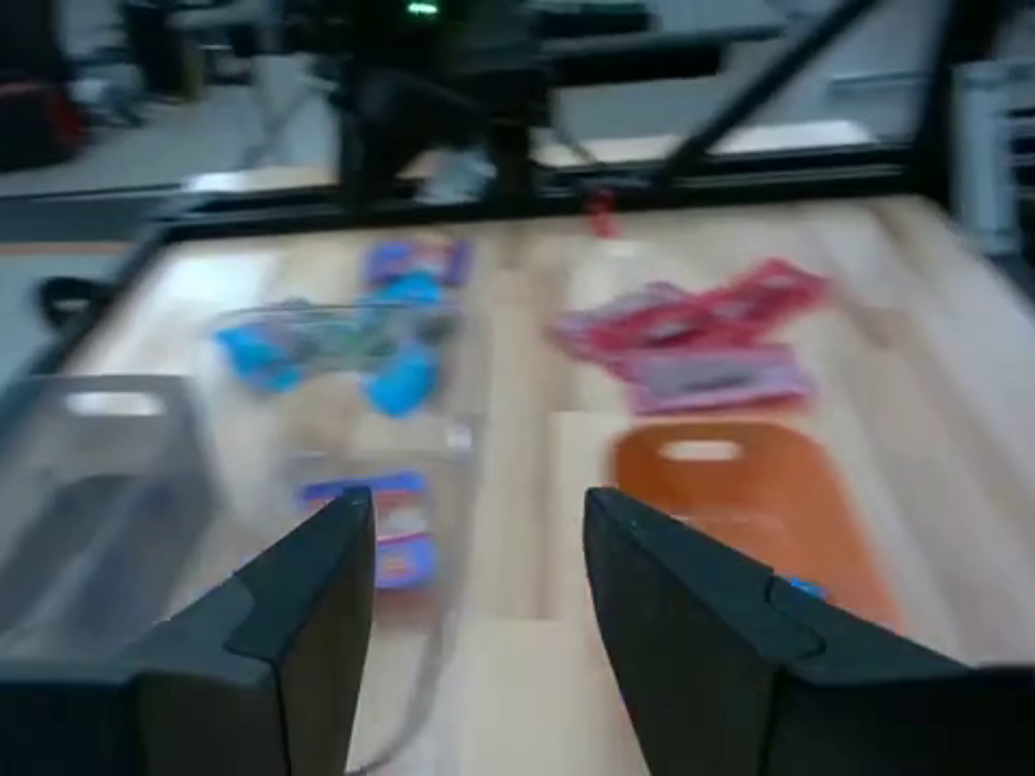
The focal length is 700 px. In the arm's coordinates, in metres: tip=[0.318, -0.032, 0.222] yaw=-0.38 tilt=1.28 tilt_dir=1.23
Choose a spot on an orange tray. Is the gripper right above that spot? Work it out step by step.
Orange tray: at (736, 475)
Going straight down, the gripper lands: below the image
Gap right in the image ~ 0.132 m
Gap up in the image ~ 0.189 m
Image right, in the arm's axes = (cos(yaw), sin(yaw)) = (cos(-0.38), sin(-0.38)) = (0.929, -0.371)
Image up, in the arm's axes = (-sin(yaw), cos(yaw)) = (0.371, 0.929)
Move = gap right * image right + gap up * image up = 0.132 * (0.929, -0.371) + 0.189 * (0.371, 0.929) = (0.193, 0.127) m
New position = tip + move = (0.318, -0.032) + (0.193, 0.127) = (0.511, 0.095) m
Length of the move = sqrt(0.193**2 + 0.127**2) = 0.231 m
Lined up (within 0.02 m)? 0.231 >= 0.02, so no
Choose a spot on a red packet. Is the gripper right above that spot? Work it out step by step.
Red packet: at (682, 380)
Going straight down, the gripper lands: below the image
Gap right in the image ~ 0.138 m
Gap up in the image ~ 0.295 m
Image right, in the arm's axes = (cos(yaw), sin(yaw)) = (cos(-0.38), sin(-0.38)) = (0.929, -0.371)
Image up, in the arm's axes = (-sin(yaw), cos(yaw)) = (0.371, 0.929)
Move = gap right * image right + gap up * image up = 0.138 * (0.929, -0.371) + 0.295 * (0.371, 0.929) = (0.238, 0.223) m
New position = tip + move = (0.318, -0.032) + (0.238, 0.223) = (0.556, 0.191) m
Length of the move = sqrt(0.238**2 + 0.223**2) = 0.326 m
Lined up (within 0.02 m)? 0.326 >= 0.02, so no
